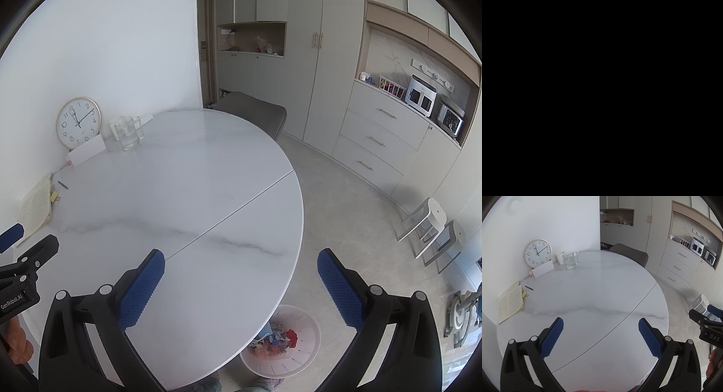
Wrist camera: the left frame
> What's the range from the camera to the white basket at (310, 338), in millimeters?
Roughly 449 millimeters.
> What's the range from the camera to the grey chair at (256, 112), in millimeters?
Roughly 778 millimeters.
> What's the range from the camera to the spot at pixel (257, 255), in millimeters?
Roughly 380 millimeters.
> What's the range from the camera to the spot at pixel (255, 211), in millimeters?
Roughly 457 millimeters.
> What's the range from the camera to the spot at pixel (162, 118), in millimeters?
Roughly 842 millimeters.
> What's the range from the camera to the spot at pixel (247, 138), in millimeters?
Roughly 687 millimeters.
